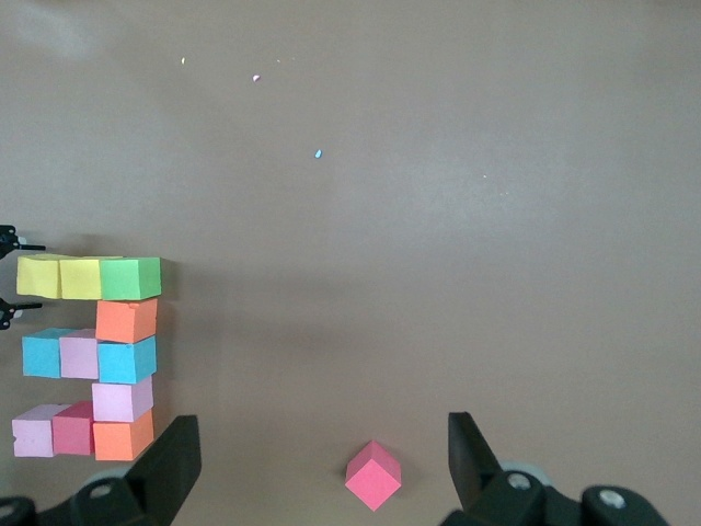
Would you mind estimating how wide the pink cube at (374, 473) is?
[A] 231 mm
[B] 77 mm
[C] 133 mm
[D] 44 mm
B
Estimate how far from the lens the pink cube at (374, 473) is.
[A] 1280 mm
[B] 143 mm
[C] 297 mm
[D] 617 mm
D
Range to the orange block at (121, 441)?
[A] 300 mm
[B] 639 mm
B
